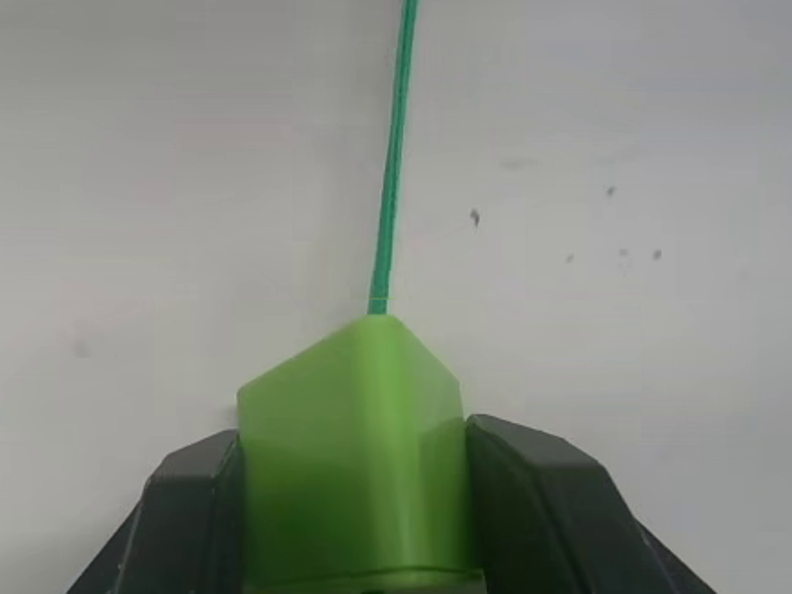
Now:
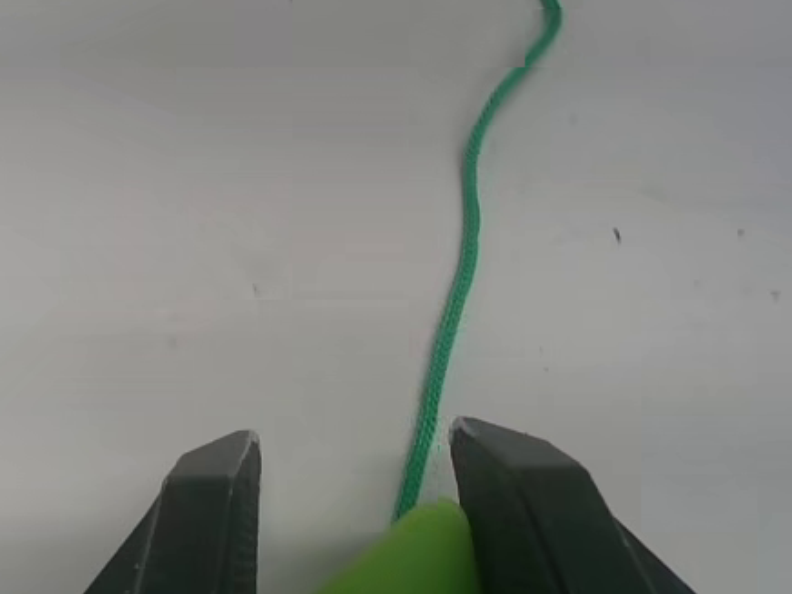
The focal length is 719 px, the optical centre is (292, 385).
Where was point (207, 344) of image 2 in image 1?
[65, 370]
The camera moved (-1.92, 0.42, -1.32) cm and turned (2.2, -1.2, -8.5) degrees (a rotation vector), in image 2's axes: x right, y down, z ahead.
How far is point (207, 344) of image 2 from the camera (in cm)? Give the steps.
In image 1: (65, 370)
Lens distortion: small
Corrected for the turn = (65, 370) rotated by (-2.2, 1.2, 8.5) degrees = (84, 365)
Parallax in x = 84 − 207 = -123 px
Pixels from centre = 84 − 292 = -208 px
Depth = (focal length × move right − pixels from centre × move ahead) ÷ parallax = (719 × (-1.92) − (-208) × (-1.32)) ÷ (-123) = (-1380.48 − 274.56) ÷ (-123) = -1655.04 ÷ (-123) = 13.5 cm
